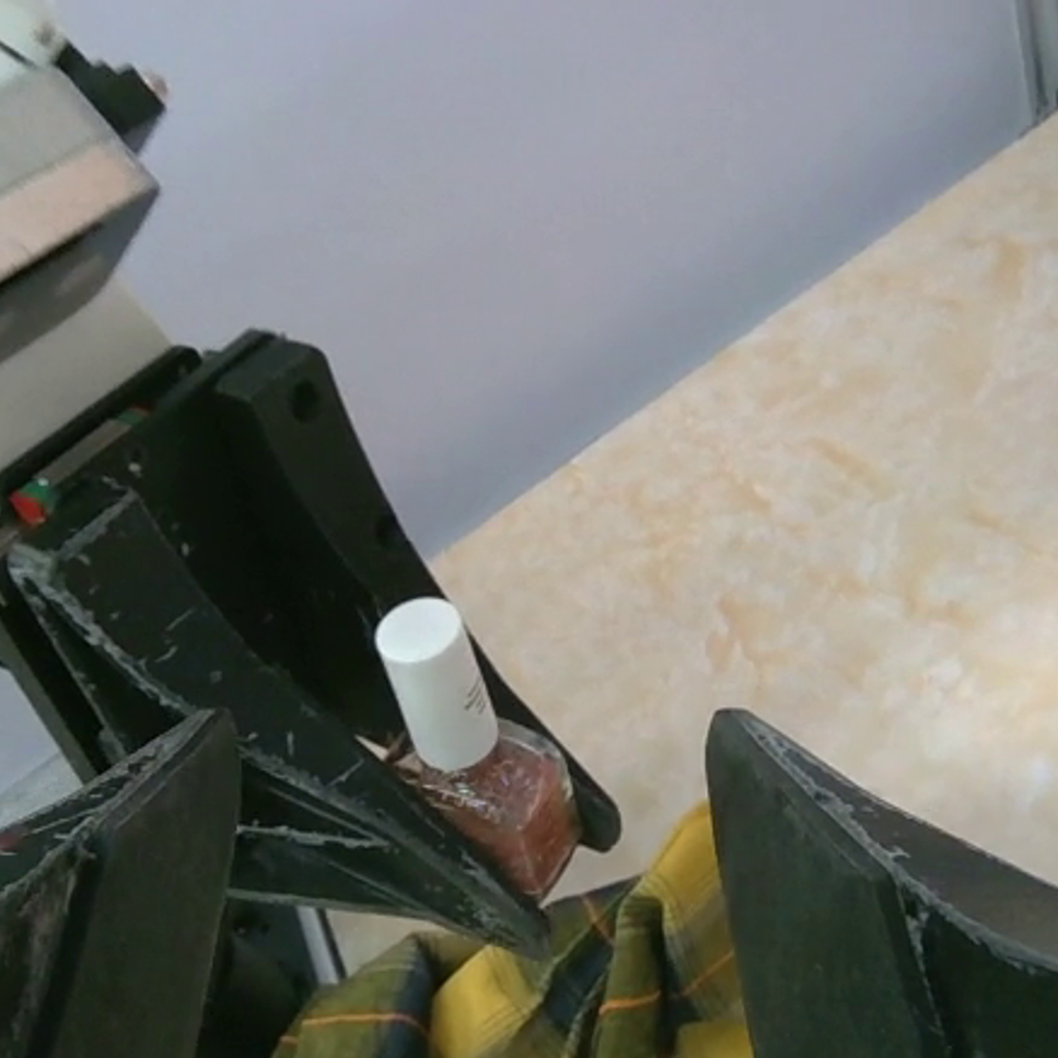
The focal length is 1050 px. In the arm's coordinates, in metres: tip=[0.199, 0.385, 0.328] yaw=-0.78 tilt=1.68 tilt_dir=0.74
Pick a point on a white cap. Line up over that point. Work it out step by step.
White cap: pixel (421, 638)
Where the gripper would land: below the picture
Offset right in the picture ≈ -0.014 m
Offset up in the picture ≈ 0.031 m
Picture right, in the arm's axes = (cos(yaw), sin(yaw)) = (cos(-0.78), sin(-0.78)) = (0.711, -0.703)
Picture up, in the arm's axes = (-sin(yaw), cos(yaw)) = (0.703, 0.711)
Move = offset right * picture right + offset up * picture up = -0.014 * (0.711, -0.703) + 0.031 * (0.703, 0.711) = (0.012, 0.032) m
New position = tip + move = (0.199, 0.385) + (0.012, 0.032) = (0.211, 0.417) m
Distance to move = sqrt(0.012^2 + 0.032^2) = 0.034 m
Lined up to begin with (within 0.02 m)? 0.034 >= 0.02, so no
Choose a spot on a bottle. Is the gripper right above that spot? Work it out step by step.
Bottle: pixel (484, 766)
Where the gripper would land: below the picture
Offset right in the picture ≈ -0.018 m
Offset up in the picture ≈ 0.027 m
Picture right, in the arm's axes = (cos(yaw), sin(yaw)) = (cos(-0.78), sin(-0.78)) = (0.711, -0.703)
Picture up, in the arm's axes = (-sin(yaw), cos(yaw)) = (0.703, 0.711)
Move = offset right * picture right + offset up * picture up = -0.018 * (0.711, -0.703) + 0.027 * (0.703, 0.711) = (0.006, 0.032) m
New position = tip + move = (0.199, 0.385) + (0.006, 0.032) = (0.205, 0.417) m
Distance to move = sqrt(0.006^2 + 0.032^2) = 0.033 m
Lined up (within 0.02 m)? 0.033 >= 0.02, so no
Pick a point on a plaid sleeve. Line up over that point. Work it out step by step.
Plaid sleeve: pixel (477, 1051)
Where the gripper would land: below the picture
Offset right in the picture ≈ -0.119 m
Offset up in the picture ≈ 0.071 m
Picture right, in the arm's axes = (cos(yaw), sin(yaw)) = (cos(-0.78), sin(-0.78)) = (0.711, -0.703)
Picture up, in the arm's axes = (-sin(yaw), cos(yaw)) = (0.703, 0.711)
Move = offset right * picture right + offset up * picture up = -0.119 * (0.711, -0.703) + 0.071 * (0.703, 0.711) = (-0.035, 0.134) m
New position = tip + move = (0.199, 0.385) + (-0.035, 0.134) = (0.164, 0.519) m
Distance to move = sqrt((-0.035)^2 + 0.134^2) = 0.138 m
Lined up to begin with (within 0.02 m)? 0.138 >= 0.02, so no
